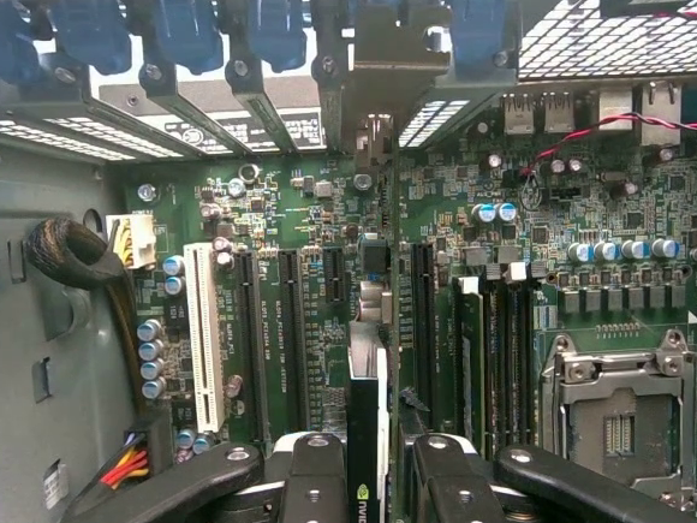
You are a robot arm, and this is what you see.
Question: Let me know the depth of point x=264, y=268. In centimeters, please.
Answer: 22.3 centimetres

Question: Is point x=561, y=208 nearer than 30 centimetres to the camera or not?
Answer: yes

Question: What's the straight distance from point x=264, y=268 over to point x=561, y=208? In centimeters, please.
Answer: 14.3 centimetres

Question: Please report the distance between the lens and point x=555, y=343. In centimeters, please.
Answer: 22.8 centimetres

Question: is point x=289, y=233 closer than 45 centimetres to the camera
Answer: yes

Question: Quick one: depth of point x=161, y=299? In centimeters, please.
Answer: 22.2 centimetres

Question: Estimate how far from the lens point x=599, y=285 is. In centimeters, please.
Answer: 22.6 centimetres

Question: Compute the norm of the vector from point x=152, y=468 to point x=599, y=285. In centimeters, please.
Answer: 22.2 centimetres

